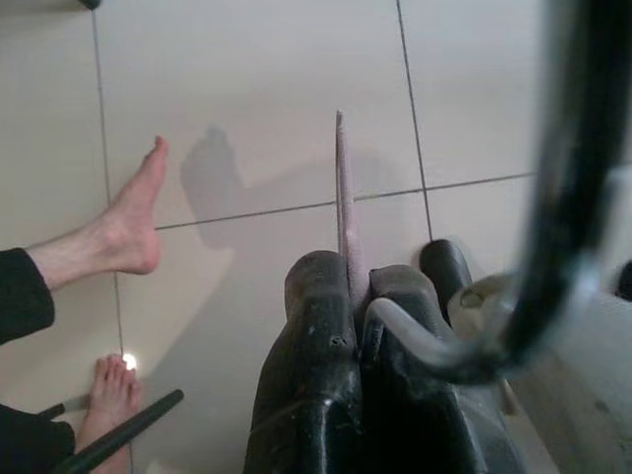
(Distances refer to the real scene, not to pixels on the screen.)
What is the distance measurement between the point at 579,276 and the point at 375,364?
0.149ft

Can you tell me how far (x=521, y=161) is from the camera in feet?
1.989

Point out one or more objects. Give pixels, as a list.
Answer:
- thin pink hanger [343,189]

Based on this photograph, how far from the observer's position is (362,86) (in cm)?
64.9

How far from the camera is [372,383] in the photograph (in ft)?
0.225

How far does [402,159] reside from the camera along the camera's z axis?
2.096ft

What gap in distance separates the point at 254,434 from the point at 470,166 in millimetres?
629

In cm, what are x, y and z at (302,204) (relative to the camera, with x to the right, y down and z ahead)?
(-2.9, -5.3, 65.1)

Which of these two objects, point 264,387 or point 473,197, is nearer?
point 264,387

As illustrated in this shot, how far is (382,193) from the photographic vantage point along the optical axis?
2.108 feet

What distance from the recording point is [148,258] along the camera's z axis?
22.03 inches

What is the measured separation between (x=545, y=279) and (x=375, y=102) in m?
0.614

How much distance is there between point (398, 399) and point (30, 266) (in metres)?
0.491

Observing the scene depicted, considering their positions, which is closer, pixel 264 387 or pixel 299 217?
pixel 264 387

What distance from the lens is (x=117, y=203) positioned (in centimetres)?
54.3

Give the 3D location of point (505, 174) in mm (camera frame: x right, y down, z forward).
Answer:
(283, -97, 614)

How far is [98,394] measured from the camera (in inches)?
25.09

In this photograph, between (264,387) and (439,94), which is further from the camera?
(439,94)
